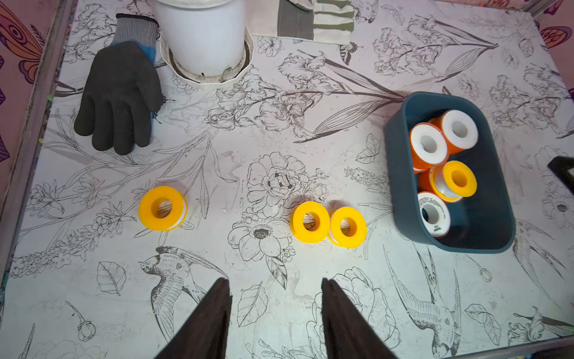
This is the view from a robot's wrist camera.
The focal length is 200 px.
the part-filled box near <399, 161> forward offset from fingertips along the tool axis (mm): 245
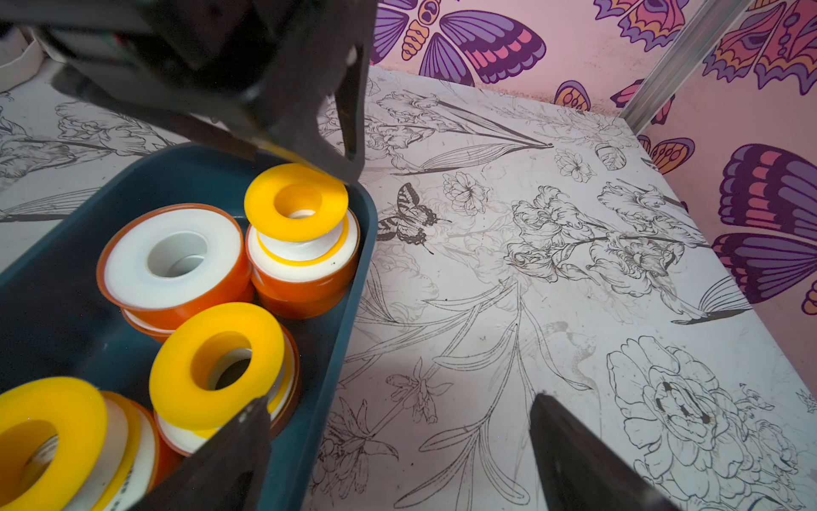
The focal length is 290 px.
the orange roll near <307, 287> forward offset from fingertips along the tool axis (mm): 86
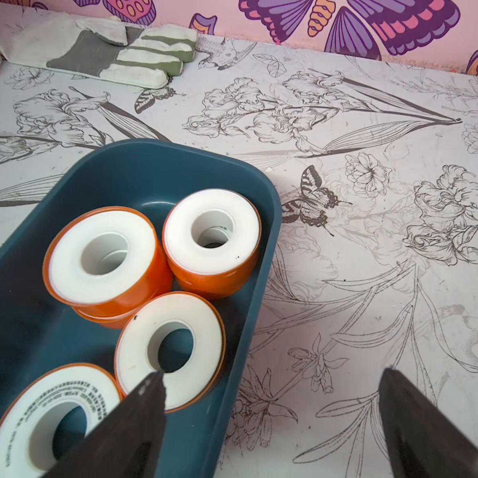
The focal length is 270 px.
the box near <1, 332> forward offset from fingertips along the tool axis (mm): 65
